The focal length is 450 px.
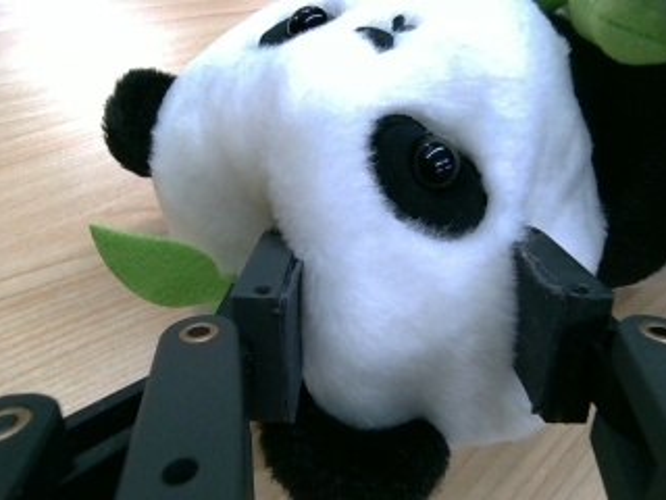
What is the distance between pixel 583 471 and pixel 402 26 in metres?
0.152

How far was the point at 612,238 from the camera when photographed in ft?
0.389

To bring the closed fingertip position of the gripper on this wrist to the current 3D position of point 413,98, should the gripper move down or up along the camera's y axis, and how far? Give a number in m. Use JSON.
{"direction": "up", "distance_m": 0.035}

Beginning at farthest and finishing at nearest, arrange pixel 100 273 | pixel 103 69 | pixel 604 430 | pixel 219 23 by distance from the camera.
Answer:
pixel 219 23
pixel 103 69
pixel 100 273
pixel 604 430

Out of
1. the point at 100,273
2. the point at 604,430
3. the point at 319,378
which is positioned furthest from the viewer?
the point at 100,273

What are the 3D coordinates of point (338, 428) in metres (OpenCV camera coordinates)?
(0.001, 0.033, 0.083)

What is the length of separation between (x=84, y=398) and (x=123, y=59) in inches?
6.56

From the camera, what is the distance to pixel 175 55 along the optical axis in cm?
23.5

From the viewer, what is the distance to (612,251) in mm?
121

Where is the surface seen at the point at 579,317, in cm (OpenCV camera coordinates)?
(3.6, 1.0, 6.4)

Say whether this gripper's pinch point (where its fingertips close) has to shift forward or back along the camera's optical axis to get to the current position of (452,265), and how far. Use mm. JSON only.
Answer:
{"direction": "back", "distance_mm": 36}

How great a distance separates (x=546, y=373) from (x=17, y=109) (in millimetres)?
222

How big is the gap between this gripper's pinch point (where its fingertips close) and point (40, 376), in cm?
10.9

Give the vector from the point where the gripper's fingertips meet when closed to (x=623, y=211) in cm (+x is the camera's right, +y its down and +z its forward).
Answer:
(6.2, -1.8, 0.2)

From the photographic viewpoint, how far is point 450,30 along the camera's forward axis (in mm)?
91

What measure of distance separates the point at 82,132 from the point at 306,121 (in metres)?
0.154

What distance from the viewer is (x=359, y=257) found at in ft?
0.251

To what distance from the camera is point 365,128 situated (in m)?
0.081

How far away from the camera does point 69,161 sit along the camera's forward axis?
0.604 feet

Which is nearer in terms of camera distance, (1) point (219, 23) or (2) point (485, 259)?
(2) point (485, 259)

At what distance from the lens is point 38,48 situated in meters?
0.218

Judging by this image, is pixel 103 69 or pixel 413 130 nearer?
pixel 413 130

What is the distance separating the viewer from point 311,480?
76 millimetres

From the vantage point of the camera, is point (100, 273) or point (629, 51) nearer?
point (629, 51)

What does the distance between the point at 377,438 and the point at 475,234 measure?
41 mm

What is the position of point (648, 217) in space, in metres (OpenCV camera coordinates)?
(0.084, -0.009, 0.115)
